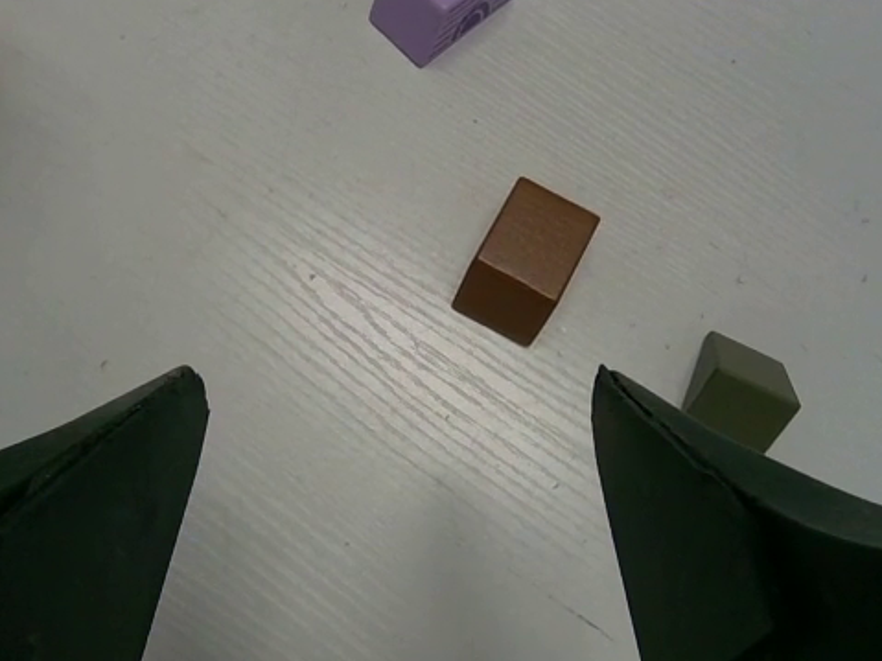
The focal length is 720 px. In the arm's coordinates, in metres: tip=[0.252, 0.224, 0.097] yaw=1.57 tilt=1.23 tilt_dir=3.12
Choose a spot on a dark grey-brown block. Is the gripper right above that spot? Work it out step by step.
Dark grey-brown block: at (742, 387)
Where the gripper would land: (387, 448)
Offset right in the image ≈ 0.110 m
Offset up in the image ≈ 0.018 m
Image right, in the arm's axes = (cos(yaw), sin(yaw)) = (cos(1.57), sin(1.57)) = (0.001, 1.000)
Image up, in the arm's axes = (-sin(yaw), cos(yaw)) = (-1.000, 0.001)
Move = offset right × image right + offset up × image up = 0.110 × (0.001, 1.000) + 0.018 × (-1.000, 0.001) = (-0.018, 0.110) m
Goal = tip + move = (0.252, 0.224) + (-0.018, 0.110) = (0.234, 0.334) m
Distance to move = √((-0.018)² + 0.110²) = 0.111 m
Lined up (within 0.02 m)? 0.111 ≥ 0.02, so no
